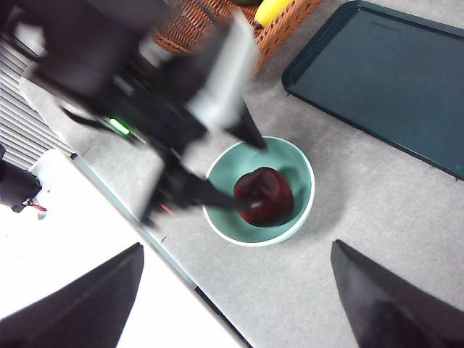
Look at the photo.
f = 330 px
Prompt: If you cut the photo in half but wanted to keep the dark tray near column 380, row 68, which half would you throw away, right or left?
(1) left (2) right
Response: 1

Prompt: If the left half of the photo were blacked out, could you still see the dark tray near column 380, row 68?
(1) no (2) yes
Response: 2

